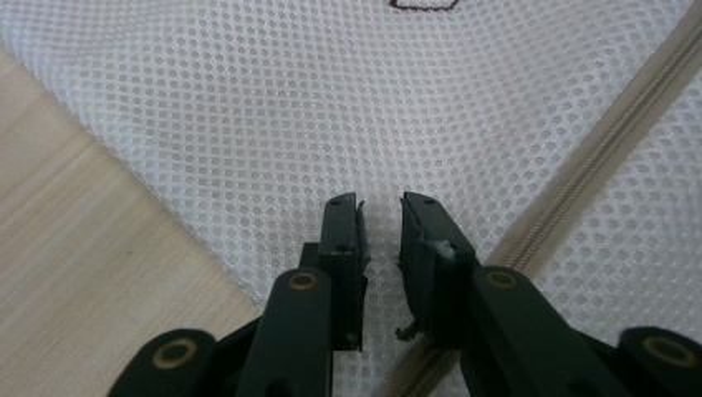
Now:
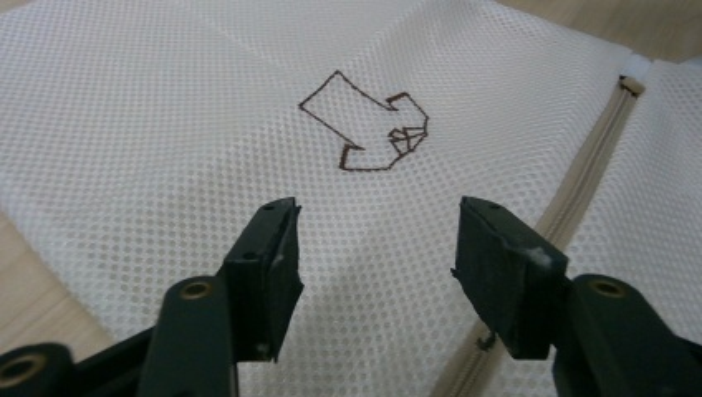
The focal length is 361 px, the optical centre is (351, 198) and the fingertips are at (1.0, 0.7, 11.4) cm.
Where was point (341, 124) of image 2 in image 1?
out of view
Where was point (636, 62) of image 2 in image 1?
out of view
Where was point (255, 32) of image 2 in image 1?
out of view
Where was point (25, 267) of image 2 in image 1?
[42, 112]
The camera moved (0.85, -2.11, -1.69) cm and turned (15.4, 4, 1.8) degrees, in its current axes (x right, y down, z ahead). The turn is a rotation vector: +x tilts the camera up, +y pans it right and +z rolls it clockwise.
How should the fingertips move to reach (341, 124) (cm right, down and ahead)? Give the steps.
Same point in image 1: out of view, so can't triangulate
Depth by eye ≈ 18.4 cm
Right of the camera = (x − centre x) × depth / focal length = (341 − 351) × 18.4 / 361 = -0.5 cm
Down from the camera = (y − centre y) × depth / focal length = (124 − 198) × 18.4 / 361 = -3.8 cm
From the fingertips = (right, down, depth) − fingertips = (-0.5, -3.8, 18.4) − (1.0, 0.7, 11.4) = (-1.5, -4.5, 7.0) cm
Between the fingers? no
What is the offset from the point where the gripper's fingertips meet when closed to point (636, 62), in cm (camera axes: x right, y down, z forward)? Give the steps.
Same point in image 1: out of view, so can't triangulate
Depth by eye ≈ 22.2 cm
Right of the camera ≈ 17.8 cm
Down from the camera ≈ -8.5 cm
From the fingertips = (right, down, depth) − fingertips = (17.8, -8.5, 22.2) − (1.0, 0.7, 11.4) = (16.8, -9.2, 10.8) cm
Between the fingers? no
